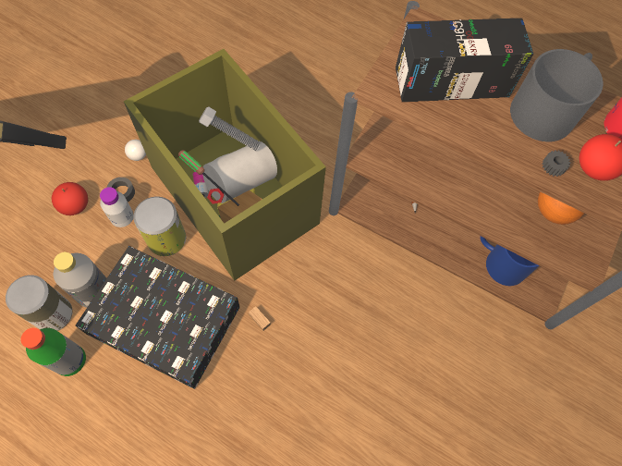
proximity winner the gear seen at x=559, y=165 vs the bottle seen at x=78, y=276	the gear
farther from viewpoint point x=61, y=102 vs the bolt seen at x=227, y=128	point x=61, y=102
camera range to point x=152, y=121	103.2 centimetres
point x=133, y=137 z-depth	119.2 centimetres
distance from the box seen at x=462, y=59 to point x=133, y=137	73.0 centimetres
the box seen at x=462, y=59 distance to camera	72.9 centimetres
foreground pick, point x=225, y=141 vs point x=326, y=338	point x=326, y=338
